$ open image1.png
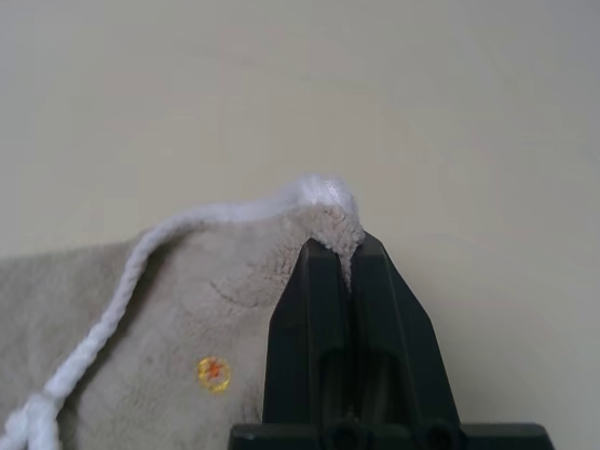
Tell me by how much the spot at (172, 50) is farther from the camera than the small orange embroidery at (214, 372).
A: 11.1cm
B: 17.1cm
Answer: A
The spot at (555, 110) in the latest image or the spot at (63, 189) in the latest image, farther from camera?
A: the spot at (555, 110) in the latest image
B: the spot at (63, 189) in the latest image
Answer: A
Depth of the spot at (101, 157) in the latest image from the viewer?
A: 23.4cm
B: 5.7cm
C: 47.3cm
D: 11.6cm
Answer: A
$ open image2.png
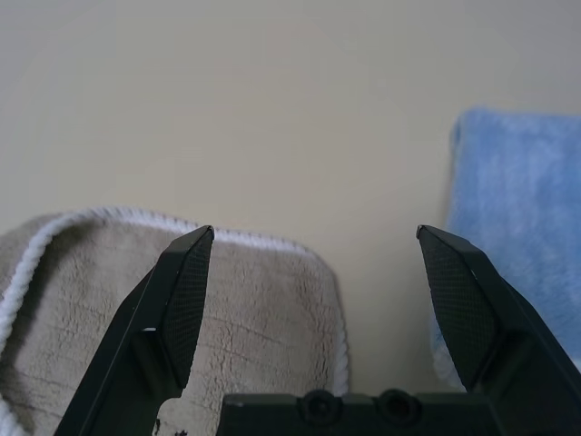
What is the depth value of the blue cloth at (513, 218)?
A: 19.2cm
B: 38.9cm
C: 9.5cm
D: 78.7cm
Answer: A
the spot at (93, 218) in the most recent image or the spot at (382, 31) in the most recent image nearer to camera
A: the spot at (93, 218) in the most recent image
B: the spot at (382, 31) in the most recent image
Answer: A
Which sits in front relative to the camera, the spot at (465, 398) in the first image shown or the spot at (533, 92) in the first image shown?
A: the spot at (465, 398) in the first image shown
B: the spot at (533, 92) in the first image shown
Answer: A
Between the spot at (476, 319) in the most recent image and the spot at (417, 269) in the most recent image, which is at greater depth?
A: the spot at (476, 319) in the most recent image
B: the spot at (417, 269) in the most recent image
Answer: B
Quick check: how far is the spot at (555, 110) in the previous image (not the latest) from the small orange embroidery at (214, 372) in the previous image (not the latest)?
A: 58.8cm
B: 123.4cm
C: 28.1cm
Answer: C
